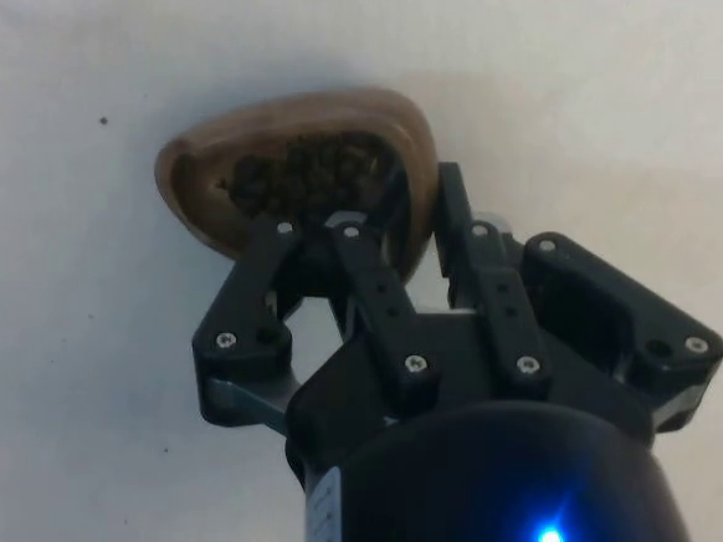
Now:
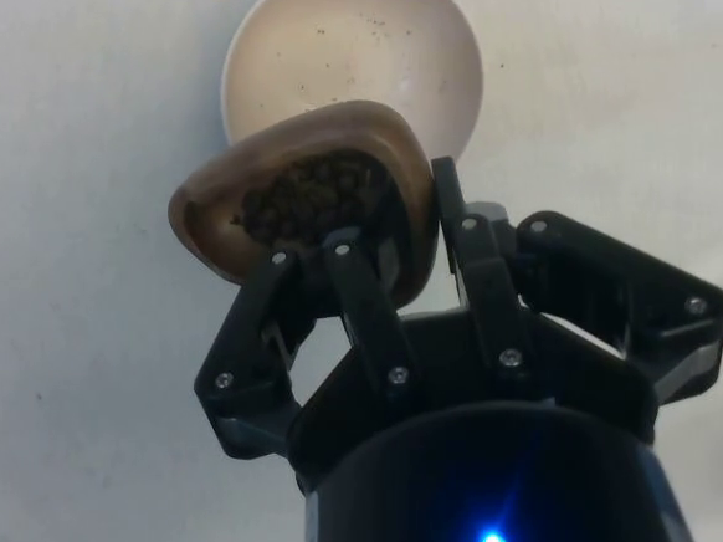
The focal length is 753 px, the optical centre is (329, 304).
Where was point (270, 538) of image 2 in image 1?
out of view
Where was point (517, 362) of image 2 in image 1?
moved
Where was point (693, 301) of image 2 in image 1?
moved
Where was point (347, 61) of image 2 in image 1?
out of view
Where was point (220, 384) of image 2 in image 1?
moved
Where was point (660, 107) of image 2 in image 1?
out of view
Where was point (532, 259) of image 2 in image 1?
moved
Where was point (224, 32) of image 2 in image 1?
out of view
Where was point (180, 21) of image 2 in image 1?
out of view
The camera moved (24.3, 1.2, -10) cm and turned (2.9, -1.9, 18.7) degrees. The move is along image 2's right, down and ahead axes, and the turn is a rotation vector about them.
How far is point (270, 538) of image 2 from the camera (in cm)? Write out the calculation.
Match in image 1: out of view, so can't triangulate
Depth ~ 57.2 cm
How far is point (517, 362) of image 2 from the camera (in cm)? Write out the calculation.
Match in image 1: it moved, so can't triangulate
Depth ~ 13.4 cm
